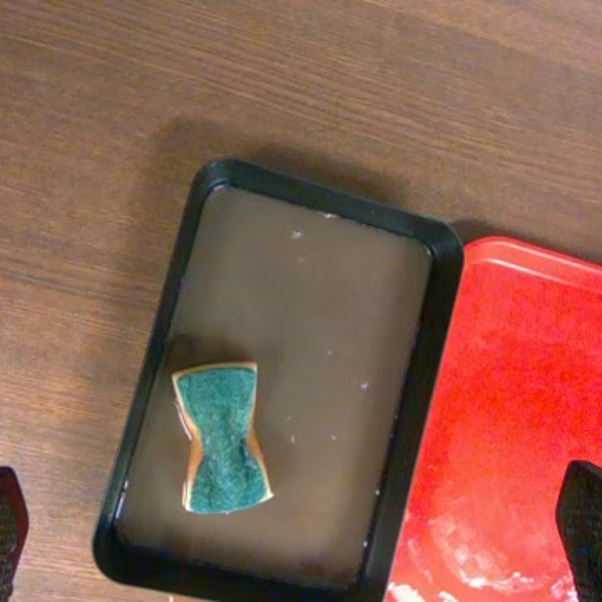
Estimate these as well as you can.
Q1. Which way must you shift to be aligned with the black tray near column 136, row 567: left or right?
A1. left

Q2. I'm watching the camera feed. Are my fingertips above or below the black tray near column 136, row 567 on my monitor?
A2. above

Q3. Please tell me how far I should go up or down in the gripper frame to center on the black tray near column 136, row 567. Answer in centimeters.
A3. down by 22.8 centimeters

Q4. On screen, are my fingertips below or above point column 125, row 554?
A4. above

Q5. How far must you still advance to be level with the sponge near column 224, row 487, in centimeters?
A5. 18.6 centimeters

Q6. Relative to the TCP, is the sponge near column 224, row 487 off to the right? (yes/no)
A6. no

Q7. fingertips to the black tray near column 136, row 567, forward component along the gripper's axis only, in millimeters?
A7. 160 millimeters

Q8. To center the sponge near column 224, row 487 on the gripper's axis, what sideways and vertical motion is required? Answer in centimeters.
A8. left by 4.4 centimeters, then down by 18.5 centimeters

